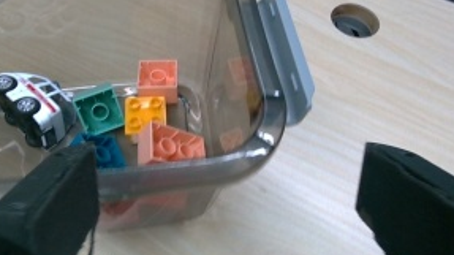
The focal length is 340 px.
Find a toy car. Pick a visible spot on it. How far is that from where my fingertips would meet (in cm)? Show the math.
Where the fingertips would meet: pixel (223, 164), depth ~ 11.2 cm
Toy car: pixel (35, 103), depth ~ 24.2 cm
Ahead = object depth - fingertip depth = 24.2 - 11.2 = 13.0 cm
Right of the fingertips ~ -12.2 cm
Down from the fingertips ~ -3.3 cm
Distance = sqrt(ahead**2 + right**2 + down**2) = sqrt(13.0**2 + (-12.2)**2 + (-3.3)**2) = 18.1 cm
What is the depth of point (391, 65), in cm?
32.5
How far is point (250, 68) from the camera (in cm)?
15.9
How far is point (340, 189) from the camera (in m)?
0.265
